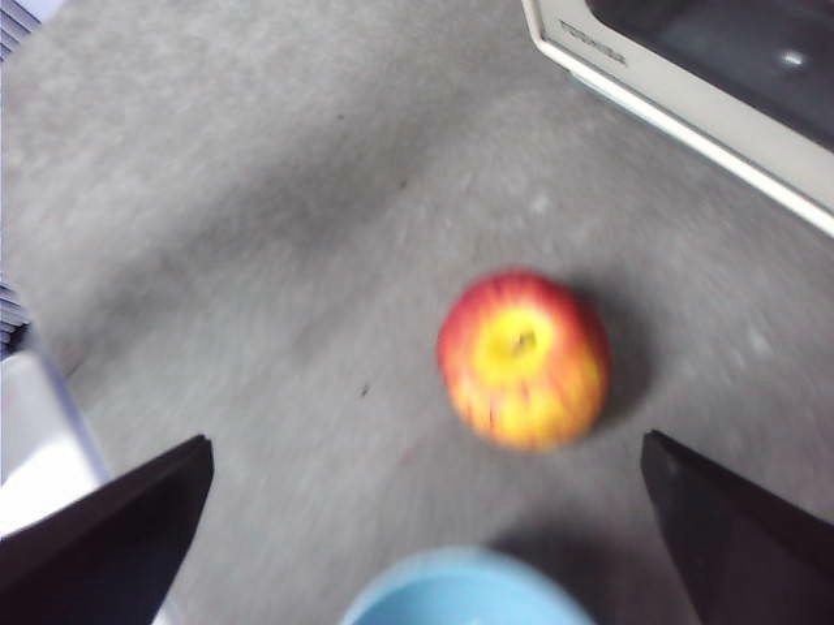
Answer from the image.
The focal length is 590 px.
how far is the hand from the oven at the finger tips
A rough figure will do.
8 in.
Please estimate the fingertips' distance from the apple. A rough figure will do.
4 in.
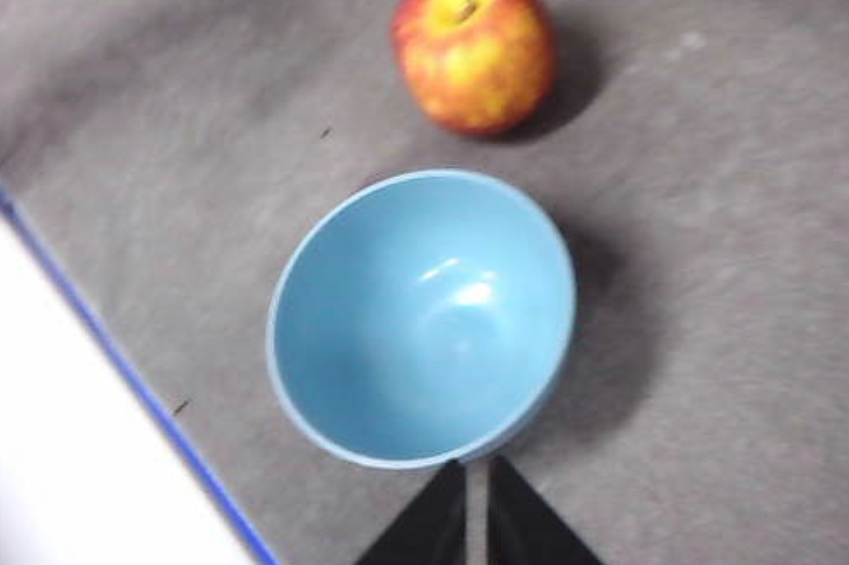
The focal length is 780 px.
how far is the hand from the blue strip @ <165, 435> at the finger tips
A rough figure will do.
11 in.
